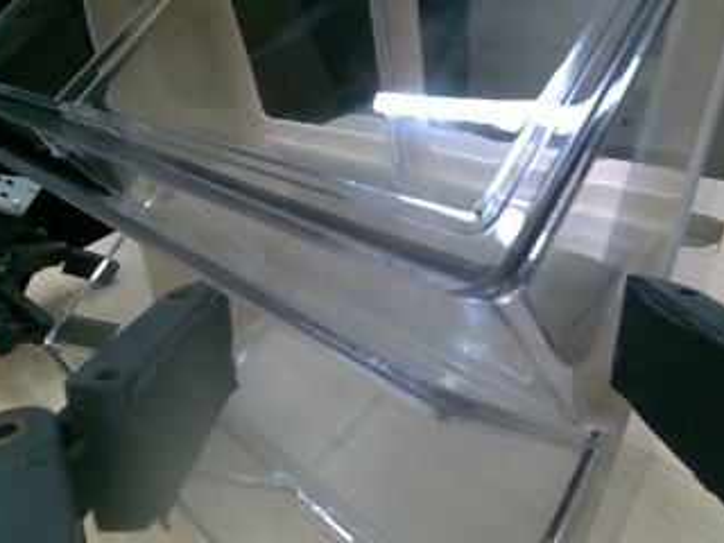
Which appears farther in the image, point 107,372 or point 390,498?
point 390,498

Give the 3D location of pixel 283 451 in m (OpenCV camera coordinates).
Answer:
(-0.044, 0.102, 0.279)

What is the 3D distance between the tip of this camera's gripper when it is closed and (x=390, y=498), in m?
0.172

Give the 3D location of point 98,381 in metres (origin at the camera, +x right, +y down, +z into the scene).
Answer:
(-0.035, 0.014, 0.066)

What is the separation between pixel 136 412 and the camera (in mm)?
68

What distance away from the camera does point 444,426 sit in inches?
10.69

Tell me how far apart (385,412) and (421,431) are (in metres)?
0.025

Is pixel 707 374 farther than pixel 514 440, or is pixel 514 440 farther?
pixel 514 440

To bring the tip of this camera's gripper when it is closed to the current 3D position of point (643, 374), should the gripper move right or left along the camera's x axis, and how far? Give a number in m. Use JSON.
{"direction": "right", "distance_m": 0.038}

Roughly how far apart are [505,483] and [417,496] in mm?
44

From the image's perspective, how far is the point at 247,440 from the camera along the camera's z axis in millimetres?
290

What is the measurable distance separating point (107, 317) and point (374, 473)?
0.263 metres

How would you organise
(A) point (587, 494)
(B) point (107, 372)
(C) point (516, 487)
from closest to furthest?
1. (B) point (107, 372)
2. (A) point (587, 494)
3. (C) point (516, 487)

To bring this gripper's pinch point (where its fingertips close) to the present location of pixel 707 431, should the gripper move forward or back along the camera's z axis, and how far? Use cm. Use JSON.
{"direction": "back", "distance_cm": 3.8}

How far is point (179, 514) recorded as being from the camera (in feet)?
0.860

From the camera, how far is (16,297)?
35.1 centimetres

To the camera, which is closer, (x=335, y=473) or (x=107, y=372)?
(x=107, y=372)

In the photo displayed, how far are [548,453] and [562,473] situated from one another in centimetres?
1.2

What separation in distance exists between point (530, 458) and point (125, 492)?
22.3 centimetres

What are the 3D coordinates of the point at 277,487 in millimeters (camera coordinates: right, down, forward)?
(-45, 115, 263)

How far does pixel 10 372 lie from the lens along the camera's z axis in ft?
1.259

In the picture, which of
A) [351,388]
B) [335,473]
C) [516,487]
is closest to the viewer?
[516,487]

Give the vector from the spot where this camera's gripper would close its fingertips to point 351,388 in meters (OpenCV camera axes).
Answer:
(-0.019, 0.066, 0.193)

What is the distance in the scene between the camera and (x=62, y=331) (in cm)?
36.5

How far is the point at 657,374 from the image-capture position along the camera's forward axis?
84 mm

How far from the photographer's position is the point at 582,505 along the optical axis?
5.06 inches

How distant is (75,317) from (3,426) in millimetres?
353
